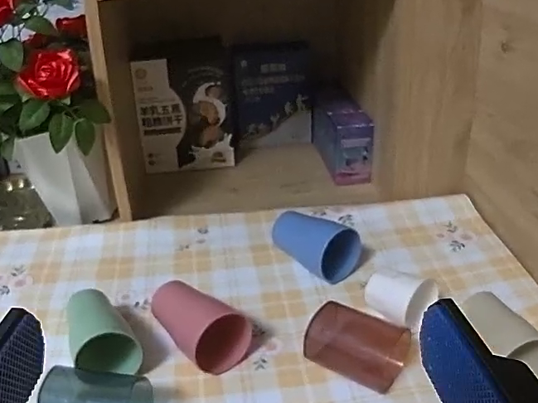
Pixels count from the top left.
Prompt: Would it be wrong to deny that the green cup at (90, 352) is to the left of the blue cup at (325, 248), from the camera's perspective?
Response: yes

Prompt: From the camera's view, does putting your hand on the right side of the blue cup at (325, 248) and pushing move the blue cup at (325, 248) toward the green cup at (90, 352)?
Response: yes

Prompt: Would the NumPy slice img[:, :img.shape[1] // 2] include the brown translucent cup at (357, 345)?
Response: no

